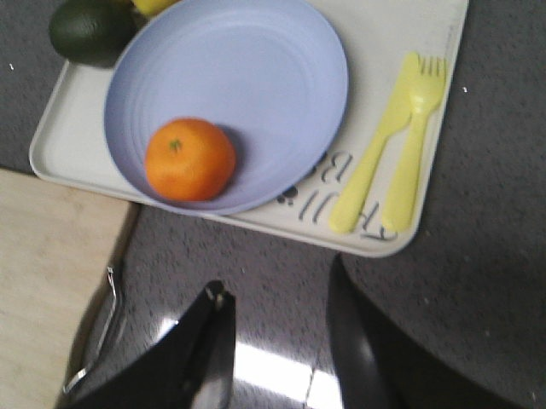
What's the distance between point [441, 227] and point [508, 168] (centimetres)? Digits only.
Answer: 6.7
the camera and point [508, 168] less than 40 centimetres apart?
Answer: Yes.
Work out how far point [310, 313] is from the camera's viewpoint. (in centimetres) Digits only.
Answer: 32.8
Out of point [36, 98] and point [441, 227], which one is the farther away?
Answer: point [36, 98]
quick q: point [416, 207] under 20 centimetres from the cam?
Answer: No.
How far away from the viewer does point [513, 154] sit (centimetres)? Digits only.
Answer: 32.3
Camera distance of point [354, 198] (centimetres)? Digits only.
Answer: 33.4
